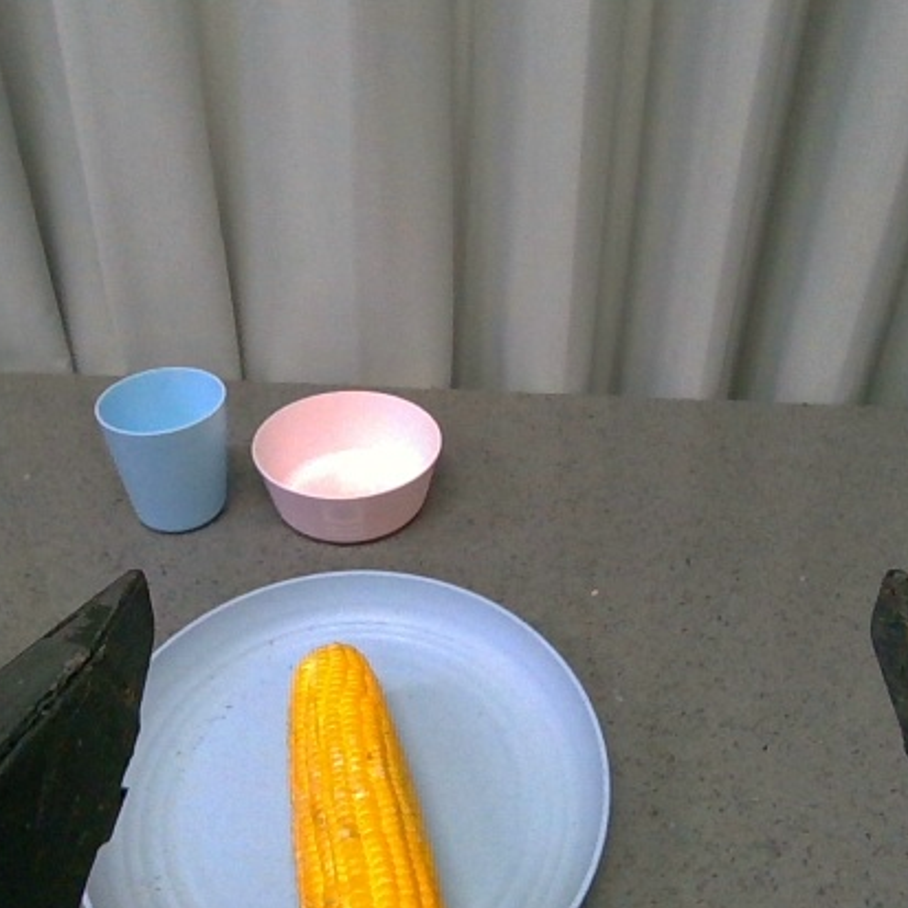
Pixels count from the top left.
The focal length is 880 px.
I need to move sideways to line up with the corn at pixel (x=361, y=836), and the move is 3 centimeters to the left.
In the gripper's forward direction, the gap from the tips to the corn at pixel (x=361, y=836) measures 12 centimeters.
